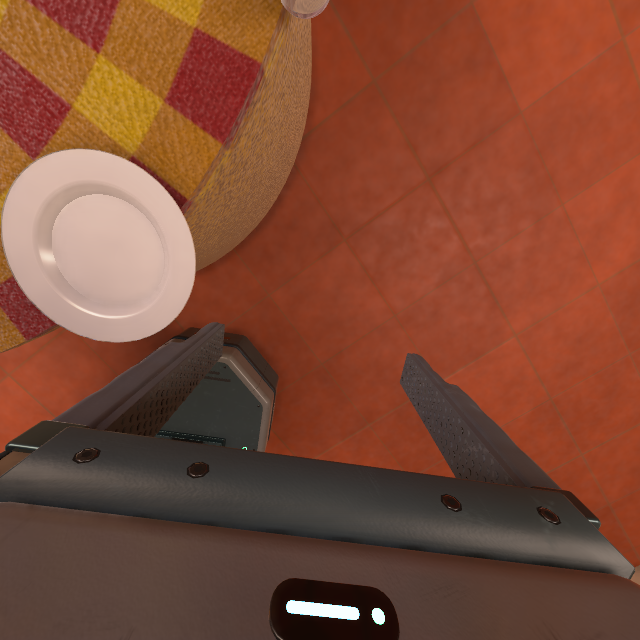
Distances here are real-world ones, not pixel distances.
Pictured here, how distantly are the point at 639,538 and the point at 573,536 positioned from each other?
253.4 cm

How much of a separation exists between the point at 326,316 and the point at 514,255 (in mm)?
796

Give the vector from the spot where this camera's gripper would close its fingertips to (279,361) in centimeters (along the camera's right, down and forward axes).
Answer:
(-17.4, 15.8, 106.7)

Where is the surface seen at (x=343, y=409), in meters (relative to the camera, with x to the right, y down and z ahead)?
(0.109, 0.413, 1.342)

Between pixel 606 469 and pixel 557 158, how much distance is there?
150.5 centimetres

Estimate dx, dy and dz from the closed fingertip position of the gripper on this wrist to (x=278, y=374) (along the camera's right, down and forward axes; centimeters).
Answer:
(-18.1, 21.8, 108.4)

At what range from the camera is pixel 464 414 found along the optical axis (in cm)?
13.3

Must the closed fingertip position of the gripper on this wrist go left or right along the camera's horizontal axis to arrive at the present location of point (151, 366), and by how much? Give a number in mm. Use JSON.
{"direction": "left", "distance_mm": 69}

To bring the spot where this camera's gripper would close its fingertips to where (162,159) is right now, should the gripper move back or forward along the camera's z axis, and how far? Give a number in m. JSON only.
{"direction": "forward", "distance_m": 0.155}

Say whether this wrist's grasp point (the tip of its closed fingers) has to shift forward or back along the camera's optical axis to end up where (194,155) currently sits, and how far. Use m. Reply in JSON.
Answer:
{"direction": "forward", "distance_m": 0.154}

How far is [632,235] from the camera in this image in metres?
1.156

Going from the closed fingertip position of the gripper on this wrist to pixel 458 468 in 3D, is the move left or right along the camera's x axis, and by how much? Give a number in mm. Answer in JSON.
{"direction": "right", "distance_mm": 64}

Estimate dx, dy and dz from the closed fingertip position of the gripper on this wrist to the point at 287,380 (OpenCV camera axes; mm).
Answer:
(-142, 246, 1092)

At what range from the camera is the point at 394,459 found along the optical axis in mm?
1419

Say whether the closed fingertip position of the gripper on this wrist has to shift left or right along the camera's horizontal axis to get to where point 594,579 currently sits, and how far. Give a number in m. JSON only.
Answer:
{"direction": "right", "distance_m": 0.056}

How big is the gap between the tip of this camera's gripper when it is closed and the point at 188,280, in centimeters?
25.5

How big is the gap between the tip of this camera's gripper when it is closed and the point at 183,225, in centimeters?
27.0

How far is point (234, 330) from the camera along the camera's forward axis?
1234 millimetres

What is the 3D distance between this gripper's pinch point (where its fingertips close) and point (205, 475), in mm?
145

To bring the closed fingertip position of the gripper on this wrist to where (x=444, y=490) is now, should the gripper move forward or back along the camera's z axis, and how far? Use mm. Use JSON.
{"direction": "back", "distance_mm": 136}
